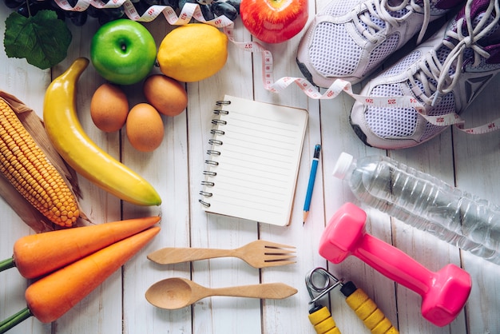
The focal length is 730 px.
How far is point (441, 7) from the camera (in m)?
0.89
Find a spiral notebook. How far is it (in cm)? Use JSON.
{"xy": [254, 161], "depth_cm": 91.2}
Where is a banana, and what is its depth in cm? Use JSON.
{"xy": [85, 145], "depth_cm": 86.9}
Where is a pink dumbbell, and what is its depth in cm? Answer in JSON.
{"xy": [396, 265], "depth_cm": 86.1}
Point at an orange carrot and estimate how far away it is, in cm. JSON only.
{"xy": [71, 245], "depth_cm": 85.4}
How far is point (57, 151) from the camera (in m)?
0.89
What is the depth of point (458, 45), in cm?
85.4
